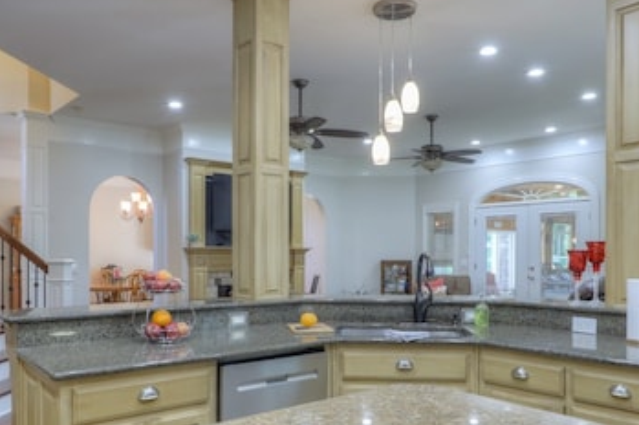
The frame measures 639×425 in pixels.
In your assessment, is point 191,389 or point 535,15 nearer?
point 191,389

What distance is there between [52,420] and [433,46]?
394 centimetres

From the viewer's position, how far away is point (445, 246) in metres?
9.78

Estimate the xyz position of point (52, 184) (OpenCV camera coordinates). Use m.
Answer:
(-3.38, -0.33, 7.14)

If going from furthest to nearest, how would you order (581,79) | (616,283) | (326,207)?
(326,207) → (581,79) → (616,283)

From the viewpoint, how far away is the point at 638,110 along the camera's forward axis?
292cm

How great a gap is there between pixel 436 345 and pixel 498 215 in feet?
22.2

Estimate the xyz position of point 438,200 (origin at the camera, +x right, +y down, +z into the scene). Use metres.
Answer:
(2.09, -0.17, 9.90)

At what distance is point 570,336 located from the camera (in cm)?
280

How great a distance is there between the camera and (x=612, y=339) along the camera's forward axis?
2698 millimetres

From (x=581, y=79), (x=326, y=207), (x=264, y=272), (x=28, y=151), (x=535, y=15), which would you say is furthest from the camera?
(x=326, y=207)

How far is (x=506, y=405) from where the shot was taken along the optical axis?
1536 millimetres

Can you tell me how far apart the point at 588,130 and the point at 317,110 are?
3877 millimetres

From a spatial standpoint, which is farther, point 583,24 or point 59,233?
point 59,233

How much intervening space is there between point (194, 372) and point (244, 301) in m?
1.05

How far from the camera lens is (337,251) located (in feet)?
33.8

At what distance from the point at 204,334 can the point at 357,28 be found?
104 inches

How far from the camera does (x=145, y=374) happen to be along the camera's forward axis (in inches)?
83.5

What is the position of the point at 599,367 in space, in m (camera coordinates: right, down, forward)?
(1.16, 0.64, 2.26)

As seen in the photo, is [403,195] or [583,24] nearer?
[583,24]

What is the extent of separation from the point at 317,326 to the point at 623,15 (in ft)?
7.49

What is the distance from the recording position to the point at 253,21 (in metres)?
3.52

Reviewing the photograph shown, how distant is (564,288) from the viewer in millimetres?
8111
